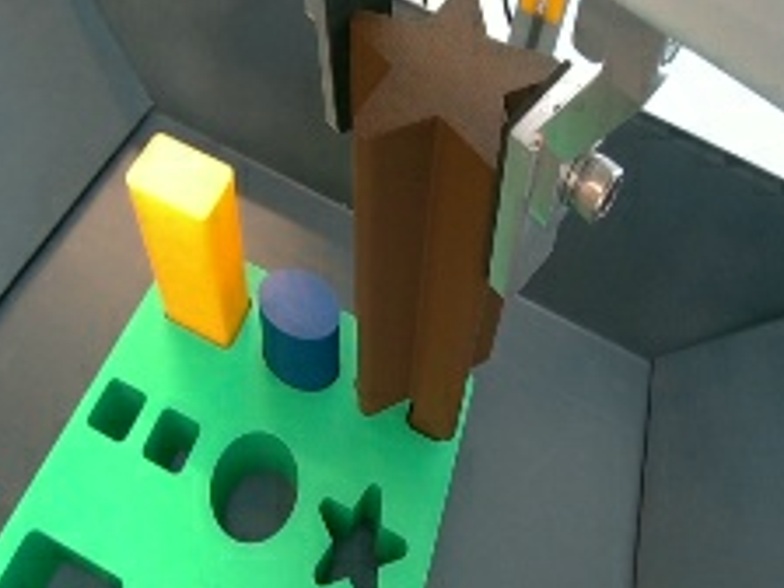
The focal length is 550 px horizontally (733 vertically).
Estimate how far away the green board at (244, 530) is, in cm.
31.7
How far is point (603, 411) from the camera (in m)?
0.44
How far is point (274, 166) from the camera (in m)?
0.51
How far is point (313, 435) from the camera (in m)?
0.35
